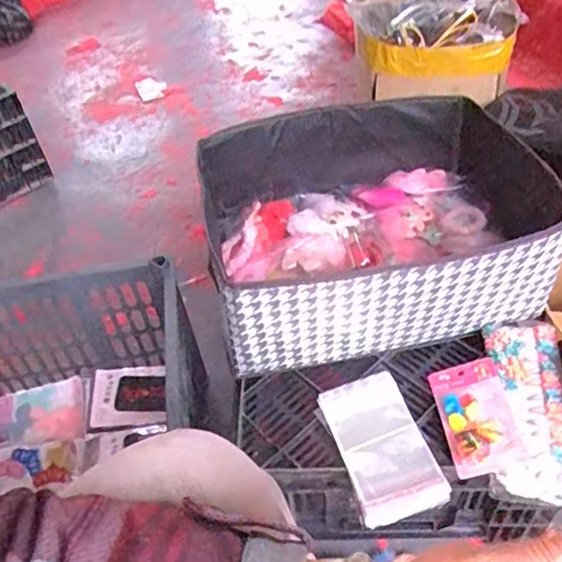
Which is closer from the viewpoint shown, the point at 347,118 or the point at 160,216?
the point at 347,118

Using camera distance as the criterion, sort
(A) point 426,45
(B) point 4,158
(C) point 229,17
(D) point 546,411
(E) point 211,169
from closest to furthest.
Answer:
(D) point 546,411 < (E) point 211,169 < (A) point 426,45 < (B) point 4,158 < (C) point 229,17

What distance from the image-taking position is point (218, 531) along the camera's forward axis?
0.29 metres

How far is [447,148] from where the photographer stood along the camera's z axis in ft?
2.93

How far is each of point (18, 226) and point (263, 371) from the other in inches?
35.14

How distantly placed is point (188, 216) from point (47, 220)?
37.7cm

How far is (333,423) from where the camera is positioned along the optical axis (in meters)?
0.71

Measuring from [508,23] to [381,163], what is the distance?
515 millimetres

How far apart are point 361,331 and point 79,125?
121.9cm

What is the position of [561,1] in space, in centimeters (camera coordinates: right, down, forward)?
(71.6, -71.4, 149.8)

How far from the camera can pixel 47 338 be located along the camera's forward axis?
881mm

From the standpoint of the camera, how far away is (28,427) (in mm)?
921

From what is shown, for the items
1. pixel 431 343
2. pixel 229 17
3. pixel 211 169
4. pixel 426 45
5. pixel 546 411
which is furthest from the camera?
pixel 229 17

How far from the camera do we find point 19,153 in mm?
1392

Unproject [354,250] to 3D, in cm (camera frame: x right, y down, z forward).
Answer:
(9.8, -4.1, 78.7)

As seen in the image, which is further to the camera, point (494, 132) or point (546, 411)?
point (494, 132)

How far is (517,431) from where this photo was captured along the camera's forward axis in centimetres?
65.8

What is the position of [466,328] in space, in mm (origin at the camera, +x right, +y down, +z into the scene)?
(239, 61, 756)

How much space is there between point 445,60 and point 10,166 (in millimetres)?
1013

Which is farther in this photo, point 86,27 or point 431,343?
point 86,27

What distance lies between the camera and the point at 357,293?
634mm

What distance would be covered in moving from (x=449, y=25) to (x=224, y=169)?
0.69 m

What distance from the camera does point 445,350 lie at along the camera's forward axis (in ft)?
2.56
